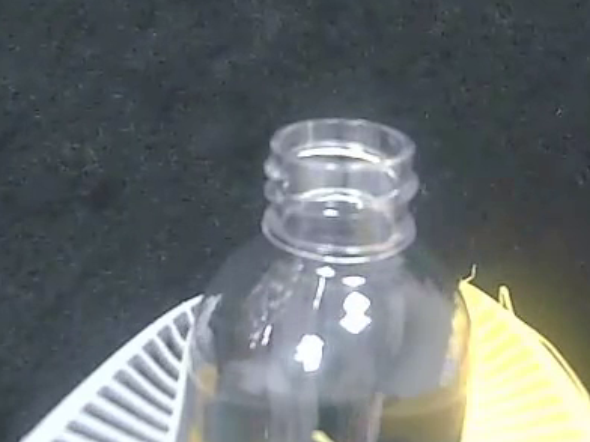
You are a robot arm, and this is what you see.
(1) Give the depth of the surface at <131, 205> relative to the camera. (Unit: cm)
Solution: 18.5 cm
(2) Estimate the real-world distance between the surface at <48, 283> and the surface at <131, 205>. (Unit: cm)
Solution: 2.8 cm
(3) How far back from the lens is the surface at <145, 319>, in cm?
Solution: 17.8 cm
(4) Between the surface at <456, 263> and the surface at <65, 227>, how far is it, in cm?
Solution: 10.9 cm
